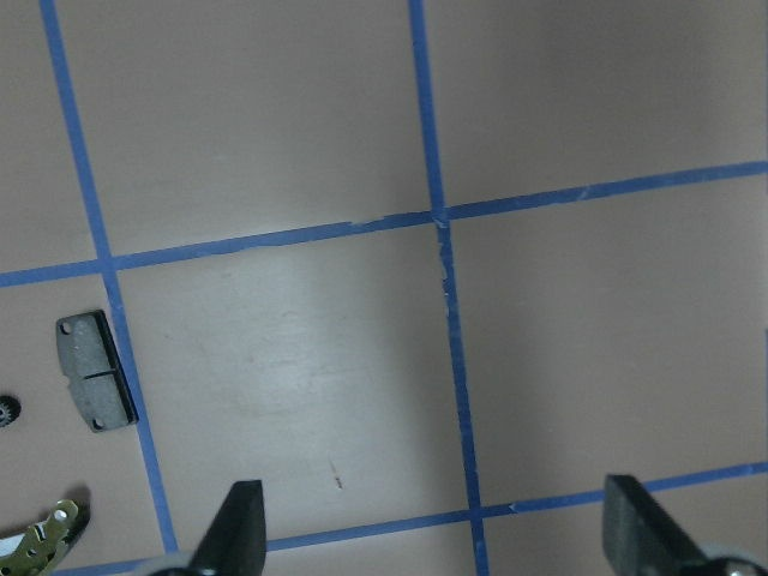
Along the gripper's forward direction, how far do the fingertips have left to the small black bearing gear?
23.9 cm

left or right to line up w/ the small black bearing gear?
left

